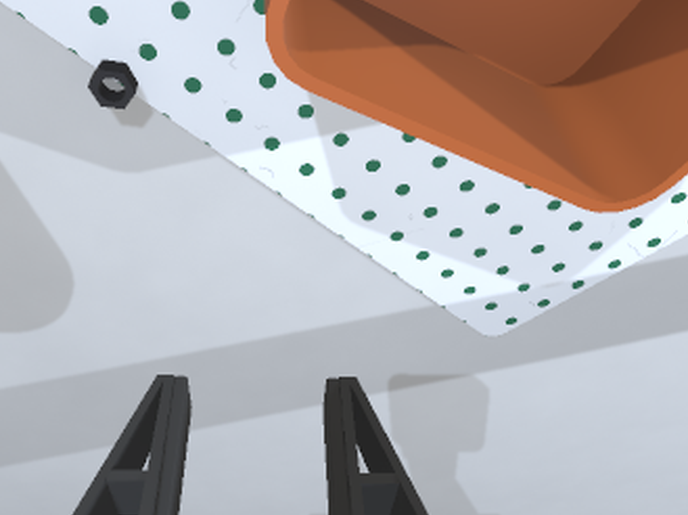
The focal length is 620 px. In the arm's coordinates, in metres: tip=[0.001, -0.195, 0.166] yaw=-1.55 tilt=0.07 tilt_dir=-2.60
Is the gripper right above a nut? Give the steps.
Nut: pixel (109, 95)
Going straight down, the gripper lands at: (253, 69)
Offset right in the image ≈ -0.046 m
Offset up in the image ≈ -0.007 m
Image right, in the arm's axes = (cos(yaw), sin(yaw)) = (cos(-1.55), sin(-1.55)) = (0.021, -1.000)
Image up, in the arm's axes = (-sin(yaw), cos(yaw)) = (1.000, 0.021)
Move = offset right × image right + offset up × image up = -0.046 × (0.021, -1.000) + (-0.007) × (1.000, 0.021) = (-0.008, 0.046) m
Target = tip + move = (0.001, -0.195) + (-0.008, 0.046) = (-0.007, -0.149) m
Length of the move = √((-0.008)² + 0.046²) = 0.047 m
Lined up (within 0.02 m)? 0.047 ≥ 0.02, so no
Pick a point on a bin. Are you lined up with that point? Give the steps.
Bin: pixel (569, 30)
Going straight down, the gripper lands at: (253, 69)
Offset right in the image ≈ 0.096 m
Offset up in the image ≈ 0.014 m
Image right, in the arm's axes = (cos(yaw), sin(yaw)) = (cos(-1.55), sin(-1.55)) = (0.021, -1.000)
Image up, in the arm's axes = (-sin(yaw), cos(yaw)) = (1.000, 0.021)
Move = offset right × image right + offset up × image up = 0.096 × (0.021, -1.000) + 0.014 × (1.000, 0.021) = (0.016, -0.096) m
Target = tip + move = (0.001, -0.195) + (0.016, -0.096) = (0.017, -0.291) m
Length of the move = √(0.016² + (-0.096)²) = 0.097 m
Lined up (within 0.02 m)? 0.097 ≥ 0.02, so no
